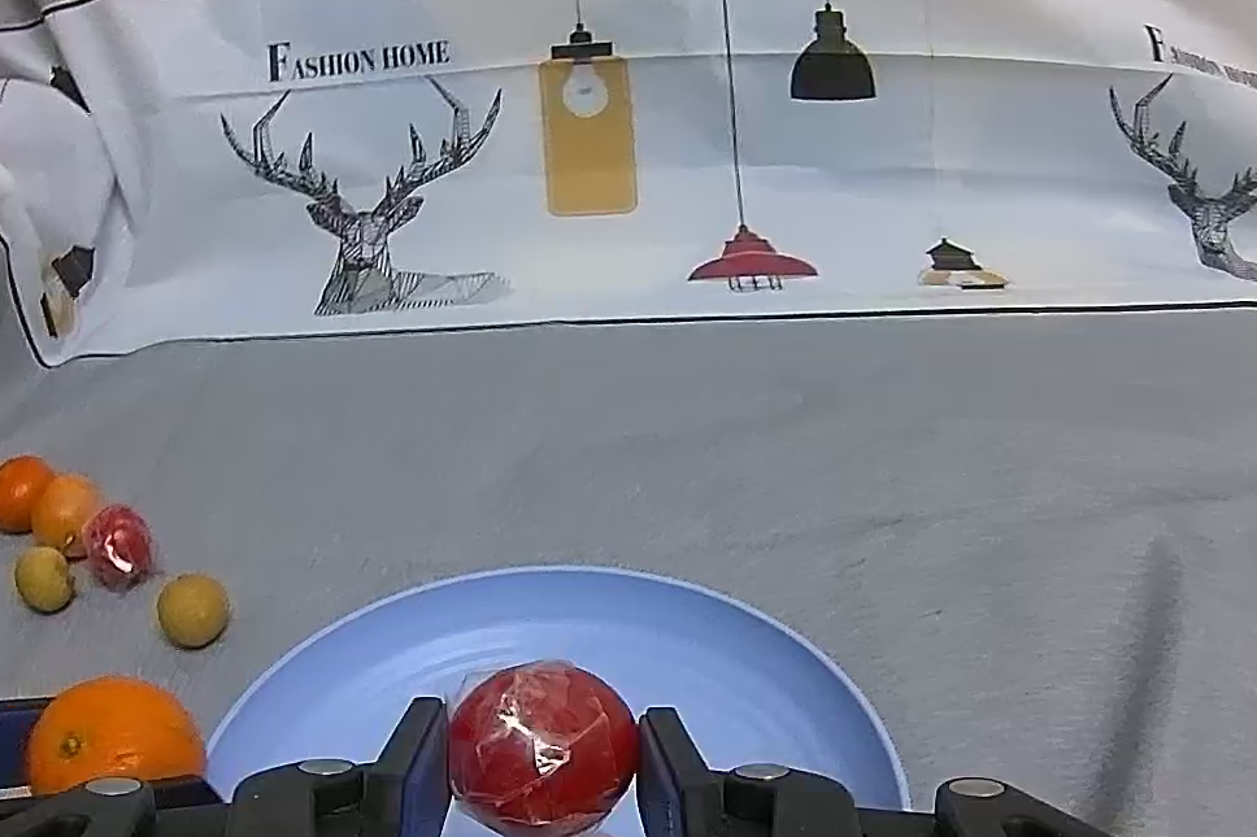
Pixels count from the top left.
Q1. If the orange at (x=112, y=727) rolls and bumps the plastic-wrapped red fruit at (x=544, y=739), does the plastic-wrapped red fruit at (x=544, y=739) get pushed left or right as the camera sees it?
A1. Right.

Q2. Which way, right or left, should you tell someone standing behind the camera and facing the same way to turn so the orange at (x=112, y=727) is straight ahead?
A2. Left.

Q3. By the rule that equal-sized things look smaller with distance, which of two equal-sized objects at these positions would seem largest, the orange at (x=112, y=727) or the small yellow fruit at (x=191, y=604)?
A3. The orange.

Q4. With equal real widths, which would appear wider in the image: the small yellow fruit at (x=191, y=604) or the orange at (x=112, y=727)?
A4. The orange.

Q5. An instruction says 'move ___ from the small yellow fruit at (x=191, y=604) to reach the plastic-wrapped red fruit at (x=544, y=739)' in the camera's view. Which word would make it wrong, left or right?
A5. Left.

